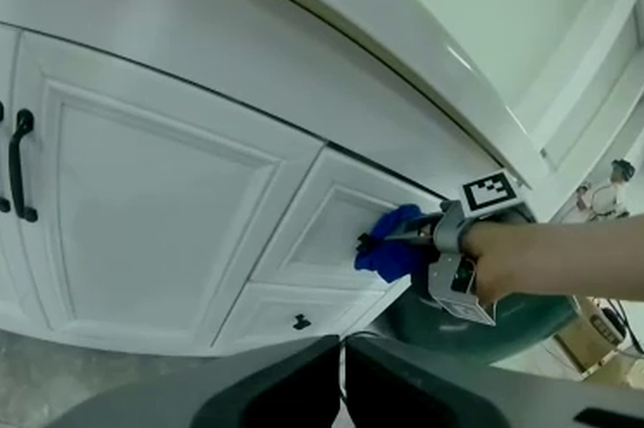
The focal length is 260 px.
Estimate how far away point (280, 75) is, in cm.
19.0
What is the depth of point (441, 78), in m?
0.196
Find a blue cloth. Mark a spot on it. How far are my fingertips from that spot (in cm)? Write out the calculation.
Where the fingertips would meet: pixel (352, 333), depth ≈ 11.0 cm
Blue cloth: pixel (394, 259), depth ≈ 33.2 cm
Ahead = object depth - fingertip depth = 33.2 - 11.0 = 22.2 cm
Right of the fingertips ≈ 7.1 cm
Down from the fingertips ≈ 0.7 cm
Total distance = sqrt(ahead^2 + right^2 + down^2) = sqrt(22.2^2 + 7.1^2 + 0.7^2) = 23.3 cm
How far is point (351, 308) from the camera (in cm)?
48.5
